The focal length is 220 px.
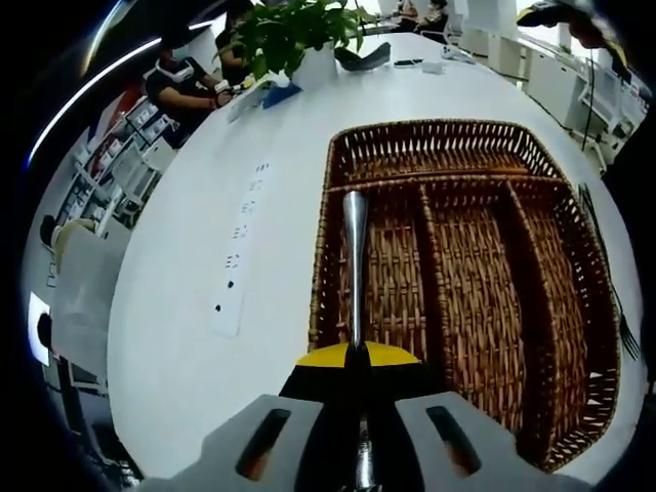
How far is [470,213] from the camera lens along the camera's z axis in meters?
0.183

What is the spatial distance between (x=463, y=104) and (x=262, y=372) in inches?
19.78

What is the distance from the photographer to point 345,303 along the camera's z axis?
178 mm

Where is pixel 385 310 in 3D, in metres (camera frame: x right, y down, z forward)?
(0.032, 0.047, 0.169)

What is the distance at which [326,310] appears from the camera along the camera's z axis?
0.151 m

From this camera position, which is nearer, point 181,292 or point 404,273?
point 404,273

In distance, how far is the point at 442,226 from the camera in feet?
0.609

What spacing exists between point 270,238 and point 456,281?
0.657ft

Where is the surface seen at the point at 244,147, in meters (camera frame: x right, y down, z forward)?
(-0.219, -0.224, 0.386)

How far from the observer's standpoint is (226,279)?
0.230 meters

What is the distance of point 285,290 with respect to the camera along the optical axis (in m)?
0.204

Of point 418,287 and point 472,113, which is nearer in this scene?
point 418,287

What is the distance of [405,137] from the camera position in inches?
8.73

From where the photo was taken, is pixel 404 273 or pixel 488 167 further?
pixel 488 167

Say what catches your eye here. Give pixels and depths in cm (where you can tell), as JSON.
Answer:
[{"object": "potted plant", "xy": [297, 36]}, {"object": "brown wicker tray", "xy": [441, 129], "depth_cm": 20.5}, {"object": "metal utensil", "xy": [354, 246]}]

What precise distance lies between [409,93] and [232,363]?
1.715 ft

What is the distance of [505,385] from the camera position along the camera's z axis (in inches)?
4.40

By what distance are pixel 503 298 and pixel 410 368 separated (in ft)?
0.405
